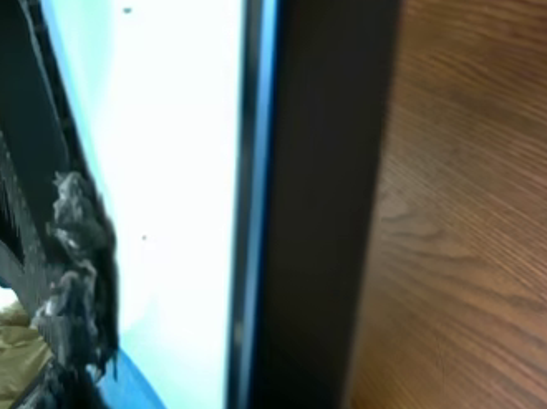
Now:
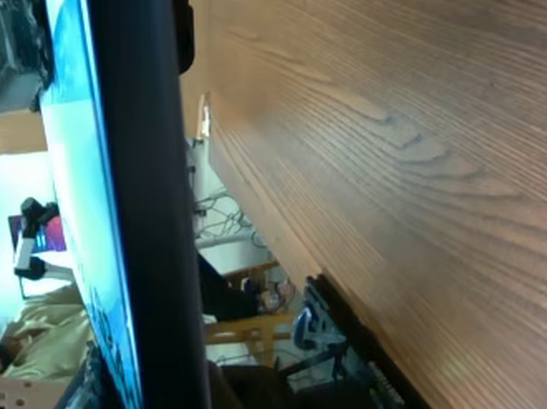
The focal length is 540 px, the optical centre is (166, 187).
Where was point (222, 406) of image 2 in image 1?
on the gripper
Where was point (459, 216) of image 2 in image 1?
[420, 273]
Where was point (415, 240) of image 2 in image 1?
[376, 293]
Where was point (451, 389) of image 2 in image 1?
out of view
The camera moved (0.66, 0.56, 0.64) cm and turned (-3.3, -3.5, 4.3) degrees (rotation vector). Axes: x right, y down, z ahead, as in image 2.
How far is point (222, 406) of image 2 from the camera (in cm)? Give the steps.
Match in image 1: it moves with the camera, so can't triangulate
Estimated depth: about 7.4 cm
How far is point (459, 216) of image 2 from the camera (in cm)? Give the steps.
Match in image 1: (420, 273)
Lens distortion: small
Corrected for the turn = (420, 273) rotated by (3.3, 3.5, -4.3) degrees = (464, 223)
Shift in y = 223 - 216 = 7 px, too small to triangulate
Estimated depth: about 36.7 cm
